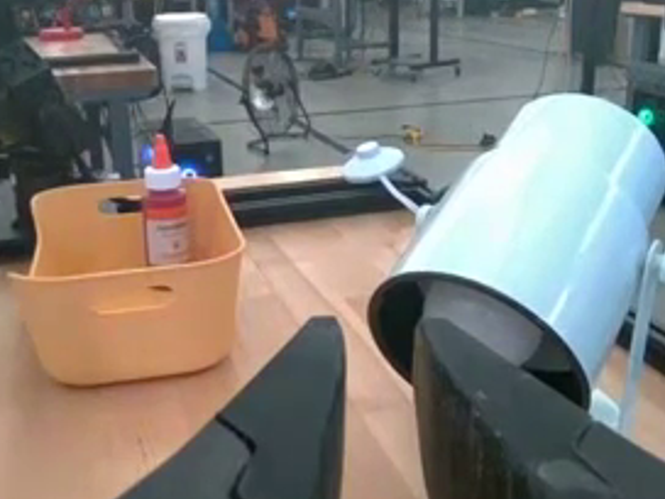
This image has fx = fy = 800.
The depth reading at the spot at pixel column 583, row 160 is 38 centimetres.
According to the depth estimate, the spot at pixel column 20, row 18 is 65 centimetres from the camera.
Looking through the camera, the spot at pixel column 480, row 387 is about 8 centimetres away.
